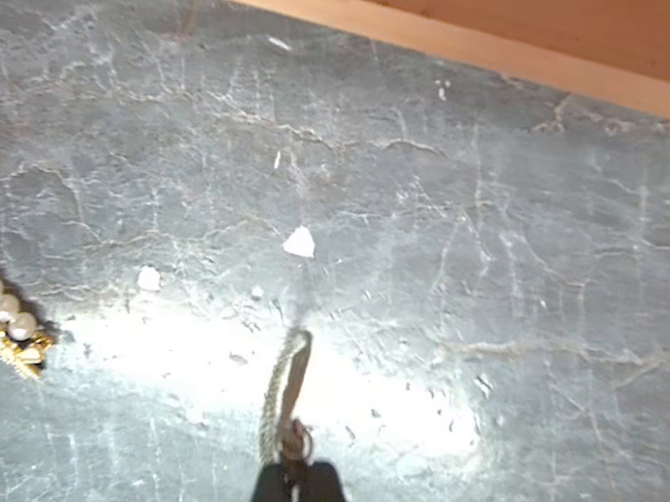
Q1. Which one is closer to the lens, the point at [187, 20] or the point at [224, 413], in this image? Answer in a sentence.
A1. Between the point at [187, 20] and the point at [224, 413], the one more in the foreground is the point at [187, 20].

Q2. distance from camera to the point at [119, 218]? I need it in cm. Answer in a sentence.
A2. The depth of the point at [119, 218] is 19.0 cm.

Q3. Work out how far the point at [148, 251] is from the camera's viewpoint. I need it in cm. Answer in a sentence.
A3. The point at [148, 251] has a depth from the camera of 19.3 cm.

Q4. I'd like to know the distance between the point at [187, 20] and the point at [119, 218]. I need it in cm. Answer in a sentence.
A4. A string stretched from the point at [187, 20] to the point at [119, 218] would measure 6.0 cm.

